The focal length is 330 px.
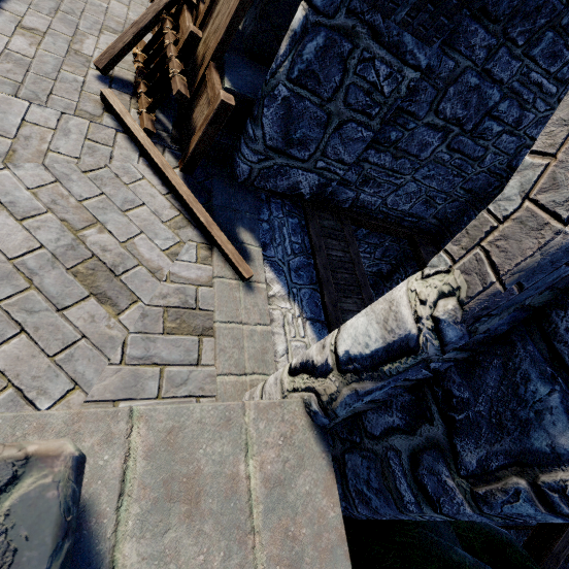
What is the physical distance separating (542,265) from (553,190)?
252mm

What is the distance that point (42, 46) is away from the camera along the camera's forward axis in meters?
4.20

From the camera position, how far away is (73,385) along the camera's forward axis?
2.59 metres

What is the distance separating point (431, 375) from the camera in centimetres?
169

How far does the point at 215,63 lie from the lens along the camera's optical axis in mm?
3966

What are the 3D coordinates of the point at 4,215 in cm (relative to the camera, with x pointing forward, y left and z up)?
(298, 246, 61)

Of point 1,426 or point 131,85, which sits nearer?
point 1,426

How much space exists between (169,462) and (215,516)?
0.35m

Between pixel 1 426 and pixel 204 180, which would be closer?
pixel 1 426

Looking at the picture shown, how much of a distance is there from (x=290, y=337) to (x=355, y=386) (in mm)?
1974

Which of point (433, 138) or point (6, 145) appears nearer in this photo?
point (6, 145)

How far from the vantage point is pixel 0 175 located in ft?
10.3

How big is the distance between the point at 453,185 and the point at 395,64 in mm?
2609

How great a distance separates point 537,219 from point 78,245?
11.3 feet

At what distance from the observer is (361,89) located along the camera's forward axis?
11.8 ft

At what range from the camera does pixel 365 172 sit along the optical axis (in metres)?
4.86

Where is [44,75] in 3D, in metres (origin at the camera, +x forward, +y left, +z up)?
(4.00, 2.87, 2.51)

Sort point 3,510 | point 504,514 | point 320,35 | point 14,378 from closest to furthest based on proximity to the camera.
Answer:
point 3,510, point 504,514, point 14,378, point 320,35

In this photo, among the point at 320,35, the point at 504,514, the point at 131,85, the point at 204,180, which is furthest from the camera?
the point at 131,85

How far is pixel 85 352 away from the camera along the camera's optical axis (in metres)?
2.72

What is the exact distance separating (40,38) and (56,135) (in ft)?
5.92

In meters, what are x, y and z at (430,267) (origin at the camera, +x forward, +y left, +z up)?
(1.48, -0.67, 0.08)

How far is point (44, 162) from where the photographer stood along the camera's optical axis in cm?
342
